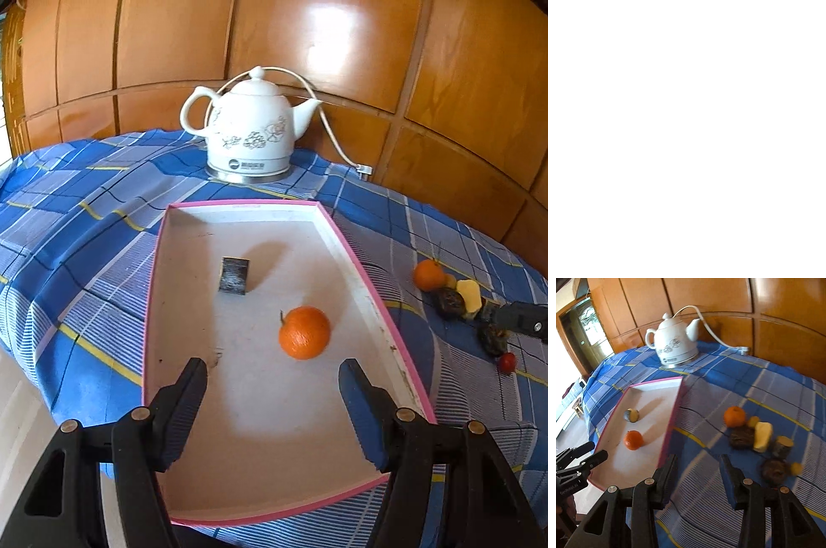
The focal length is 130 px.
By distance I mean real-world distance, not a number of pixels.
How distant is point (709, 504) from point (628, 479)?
0.156 m

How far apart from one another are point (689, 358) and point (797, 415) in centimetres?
37.1

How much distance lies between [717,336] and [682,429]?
0.421 m

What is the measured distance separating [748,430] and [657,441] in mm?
172

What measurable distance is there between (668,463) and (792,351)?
0.464 metres

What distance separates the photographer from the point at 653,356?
529 mm

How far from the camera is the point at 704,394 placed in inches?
11.80

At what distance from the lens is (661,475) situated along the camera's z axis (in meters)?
0.081

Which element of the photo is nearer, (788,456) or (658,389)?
(788,456)

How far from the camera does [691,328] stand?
0.346 metres

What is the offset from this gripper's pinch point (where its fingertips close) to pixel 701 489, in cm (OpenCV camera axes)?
(0.6, 6.7, 4.0)

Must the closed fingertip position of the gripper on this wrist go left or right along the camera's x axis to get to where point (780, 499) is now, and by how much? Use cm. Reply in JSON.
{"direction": "right", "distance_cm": 4.3}

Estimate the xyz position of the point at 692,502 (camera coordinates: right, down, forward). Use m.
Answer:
(0.000, 0.128, 0.151)

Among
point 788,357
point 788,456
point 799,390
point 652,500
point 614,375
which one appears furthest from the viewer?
point 614,375

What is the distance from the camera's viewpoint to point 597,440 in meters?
0.297

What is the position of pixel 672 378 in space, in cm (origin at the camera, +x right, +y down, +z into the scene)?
(-5.0, -9.0, 32.7)

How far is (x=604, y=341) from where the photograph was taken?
2937mm

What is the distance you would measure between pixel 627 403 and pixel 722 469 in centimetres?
34.2

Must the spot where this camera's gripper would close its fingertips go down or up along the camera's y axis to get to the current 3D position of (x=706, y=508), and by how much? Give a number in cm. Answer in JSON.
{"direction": "down", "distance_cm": 9.1}

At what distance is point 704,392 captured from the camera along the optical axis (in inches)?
11.94

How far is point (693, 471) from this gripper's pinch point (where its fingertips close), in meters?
0.068

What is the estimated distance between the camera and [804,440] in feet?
0.567

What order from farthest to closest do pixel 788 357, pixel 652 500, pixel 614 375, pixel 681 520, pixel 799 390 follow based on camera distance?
pixel 614 375 → pixel 788 357 → pixel 799 390 → pixel 681 520 → pixel 652 500

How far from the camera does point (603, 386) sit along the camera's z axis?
0.550m

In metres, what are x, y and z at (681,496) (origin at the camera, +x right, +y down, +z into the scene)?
(-0.016, 0.123, 0.160)

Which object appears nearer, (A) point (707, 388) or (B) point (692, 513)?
(B) point (692, 513)

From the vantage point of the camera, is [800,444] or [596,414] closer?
[800,444]
